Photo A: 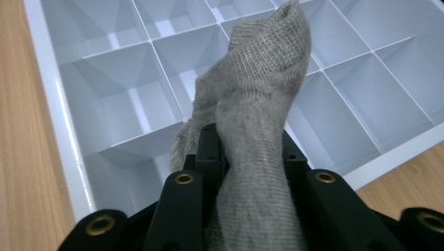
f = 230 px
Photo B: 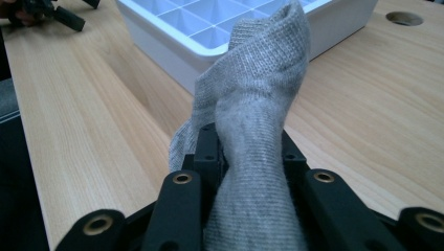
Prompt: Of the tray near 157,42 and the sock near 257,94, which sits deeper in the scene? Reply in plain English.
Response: Between the tray near 157,42 and the sock near 257,94, the more distant from the lens is the tray.

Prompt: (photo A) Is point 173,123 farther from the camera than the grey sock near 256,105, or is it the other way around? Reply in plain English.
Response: Depth comparison of point 173,123 and the grey sock near 256,105: the farther is point 173,123.

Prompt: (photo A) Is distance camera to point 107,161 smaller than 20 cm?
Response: yes

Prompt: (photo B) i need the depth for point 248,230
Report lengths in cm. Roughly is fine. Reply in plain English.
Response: Relative to the camera, point 248,230 sits at a depth of 6 cm.

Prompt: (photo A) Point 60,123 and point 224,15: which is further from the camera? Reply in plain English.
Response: Between point 60,123 and point 224,15, the more distant from the lens is point 224,15.

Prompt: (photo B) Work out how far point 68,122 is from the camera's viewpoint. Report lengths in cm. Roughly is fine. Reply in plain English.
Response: The distance between the lens and point 68,122 is 25 cm.

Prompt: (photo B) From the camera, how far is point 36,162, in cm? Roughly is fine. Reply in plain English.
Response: From the look of it, point 36,162 is 21 cm from the camera.

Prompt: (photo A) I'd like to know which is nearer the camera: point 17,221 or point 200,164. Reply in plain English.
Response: Between point 17,221 and point 200,164, the one more in the foreground is point 200,164.

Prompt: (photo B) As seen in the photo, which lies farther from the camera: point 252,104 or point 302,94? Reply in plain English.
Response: Of the two, point 252,104 and point 302,94, the farther is point 302,94.

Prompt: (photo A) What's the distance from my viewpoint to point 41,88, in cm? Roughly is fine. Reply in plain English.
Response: From the lens, point 41,88 is about 21 cm away.

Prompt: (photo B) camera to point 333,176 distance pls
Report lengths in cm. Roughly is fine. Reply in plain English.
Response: Point 333,176 appears at a camera distance of 7 cm.

